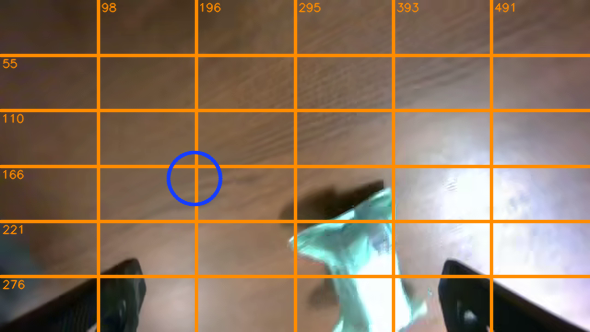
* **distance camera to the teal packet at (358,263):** 20.6 centimeters
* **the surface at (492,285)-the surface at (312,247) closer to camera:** The surface at (492,285)
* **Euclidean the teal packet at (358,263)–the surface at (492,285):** 13.7 centimeters
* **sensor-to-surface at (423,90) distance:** 19.5 centimeters
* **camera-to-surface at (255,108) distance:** 20.7 centimeters
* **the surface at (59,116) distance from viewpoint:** 22.0 centimeters
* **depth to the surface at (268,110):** 20.7 centimeters
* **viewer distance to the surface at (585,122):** 19.5 centimeters
